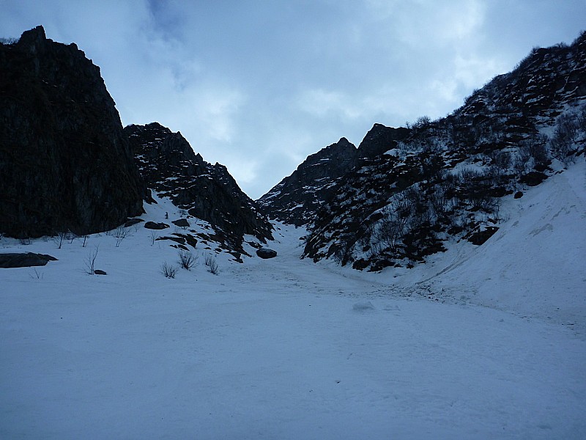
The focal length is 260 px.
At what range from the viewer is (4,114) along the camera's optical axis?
26891mm

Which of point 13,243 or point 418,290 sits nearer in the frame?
point 418,290

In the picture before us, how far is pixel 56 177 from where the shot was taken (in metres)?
28.8

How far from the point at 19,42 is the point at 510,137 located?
6497 cm

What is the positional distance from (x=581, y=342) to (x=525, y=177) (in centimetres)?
2608

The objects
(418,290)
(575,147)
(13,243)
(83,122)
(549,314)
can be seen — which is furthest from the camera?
(83,122)

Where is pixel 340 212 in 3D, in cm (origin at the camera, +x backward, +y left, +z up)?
(-4275, -784, 126)

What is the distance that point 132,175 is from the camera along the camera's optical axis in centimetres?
4044

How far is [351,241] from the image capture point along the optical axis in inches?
1181

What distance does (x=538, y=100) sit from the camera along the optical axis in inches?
1769

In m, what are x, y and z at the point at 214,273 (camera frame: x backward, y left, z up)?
(-19.58, 5.89, -4.03)

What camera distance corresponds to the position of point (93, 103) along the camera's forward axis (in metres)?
38.9

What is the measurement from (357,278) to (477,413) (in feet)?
66.1

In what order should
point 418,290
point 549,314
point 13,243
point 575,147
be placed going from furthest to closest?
point 575,147
point 13,243
point 418,290
point 549,314

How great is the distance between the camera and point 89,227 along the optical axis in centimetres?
3006

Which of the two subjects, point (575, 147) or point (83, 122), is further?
point (83, 122)

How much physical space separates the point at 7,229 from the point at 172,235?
13221 millimetres

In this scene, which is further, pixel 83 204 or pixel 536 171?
pixel 83 204

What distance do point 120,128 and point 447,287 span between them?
50.8 m

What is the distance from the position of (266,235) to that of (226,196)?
53.1 ft

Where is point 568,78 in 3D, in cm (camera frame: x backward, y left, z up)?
(-4541, -4771, 2459)

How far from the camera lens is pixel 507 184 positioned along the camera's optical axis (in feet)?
83.4

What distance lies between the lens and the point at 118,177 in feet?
115
